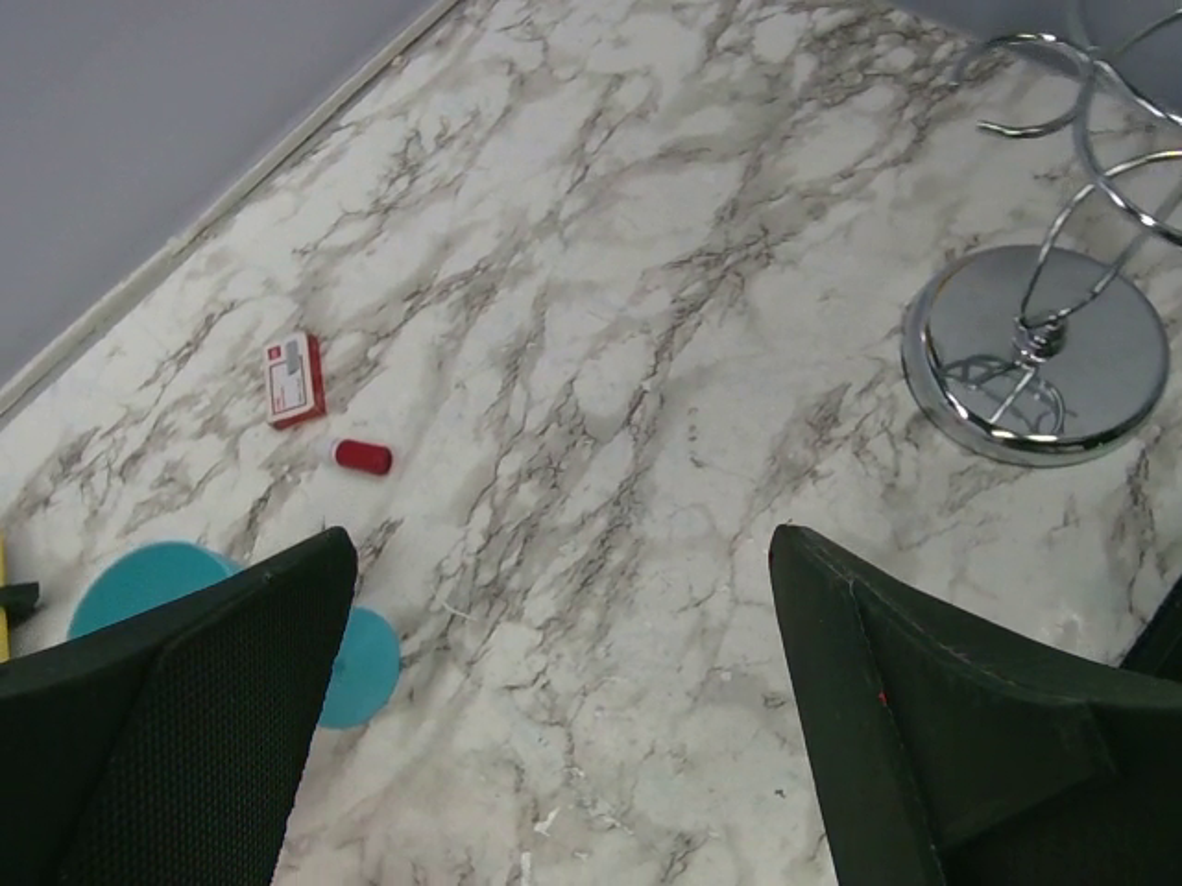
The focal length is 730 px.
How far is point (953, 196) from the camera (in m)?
0.499
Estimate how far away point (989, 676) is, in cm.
7.2
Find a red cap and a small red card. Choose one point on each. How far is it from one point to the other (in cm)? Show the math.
Red cap: at (364, 456), depth: about 49.1 cm
Small red card: at (292, 379), depth: about 52.6 cm
Gap across the image: about 8.5 cm
Depth gap = 52.6 - 49.1 = 3.5 cm
Total distance = sqrt(gap across the image^2 + depth gap^2) = sqrt(8.5^2 + 3.5^2) = 9.2 cm
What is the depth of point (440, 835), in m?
0.410
